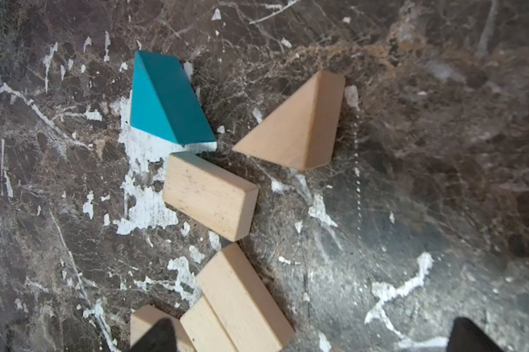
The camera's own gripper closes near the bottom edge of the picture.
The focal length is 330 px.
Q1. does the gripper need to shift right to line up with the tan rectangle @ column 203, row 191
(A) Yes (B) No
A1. (B)

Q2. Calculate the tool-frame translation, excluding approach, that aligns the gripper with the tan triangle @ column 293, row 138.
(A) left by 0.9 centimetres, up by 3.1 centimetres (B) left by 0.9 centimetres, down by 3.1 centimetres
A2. (A)

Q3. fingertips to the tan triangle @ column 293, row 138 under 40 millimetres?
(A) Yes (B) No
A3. (B)

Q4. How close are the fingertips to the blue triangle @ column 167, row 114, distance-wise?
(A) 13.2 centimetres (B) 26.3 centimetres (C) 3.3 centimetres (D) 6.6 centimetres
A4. (A)

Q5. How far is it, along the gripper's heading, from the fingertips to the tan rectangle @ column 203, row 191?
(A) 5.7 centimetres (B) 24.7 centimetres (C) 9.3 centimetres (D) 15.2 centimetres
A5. (C)

